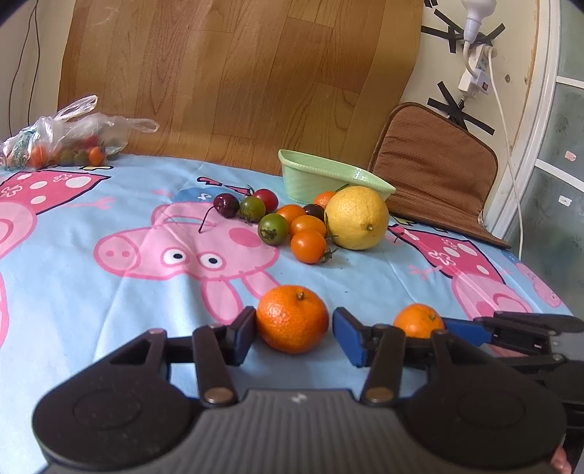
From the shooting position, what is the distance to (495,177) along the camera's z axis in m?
0.598

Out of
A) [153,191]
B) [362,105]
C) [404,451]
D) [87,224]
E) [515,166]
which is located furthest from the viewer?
[515,166]

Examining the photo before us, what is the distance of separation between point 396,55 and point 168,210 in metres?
0.498

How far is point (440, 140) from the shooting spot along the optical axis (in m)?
0.521

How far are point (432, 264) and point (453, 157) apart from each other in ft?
1.290

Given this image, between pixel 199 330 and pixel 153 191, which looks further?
pixel 153 191

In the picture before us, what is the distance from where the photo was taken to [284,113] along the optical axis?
48.4 centimetres

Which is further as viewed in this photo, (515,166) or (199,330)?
(515,166)

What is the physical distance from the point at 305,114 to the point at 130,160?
33.9cm

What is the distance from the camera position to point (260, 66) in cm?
41.5

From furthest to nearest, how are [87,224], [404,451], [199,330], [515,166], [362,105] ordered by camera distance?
1. [515,166]
2. [362,105]
3. [87,224]
4. [199,330]
5. [404,451]

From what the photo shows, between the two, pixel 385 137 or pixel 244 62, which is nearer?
pixel 244 62

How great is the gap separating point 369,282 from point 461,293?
0.122 meters

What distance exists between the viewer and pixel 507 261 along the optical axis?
1.396 ft

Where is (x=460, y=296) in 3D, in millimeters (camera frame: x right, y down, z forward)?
(175, 50, 256)

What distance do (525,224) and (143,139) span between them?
0.949 metres

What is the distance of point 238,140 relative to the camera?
50.3cm

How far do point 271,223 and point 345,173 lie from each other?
0.307 m

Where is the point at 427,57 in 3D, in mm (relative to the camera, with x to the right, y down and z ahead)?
(282, -426, 436)

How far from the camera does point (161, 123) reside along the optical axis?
0.456 meters

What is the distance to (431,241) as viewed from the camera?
0.381 metres

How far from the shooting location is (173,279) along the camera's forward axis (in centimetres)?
17.2

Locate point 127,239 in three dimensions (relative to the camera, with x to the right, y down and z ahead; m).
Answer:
(-0.146, -0.010, 0.198)
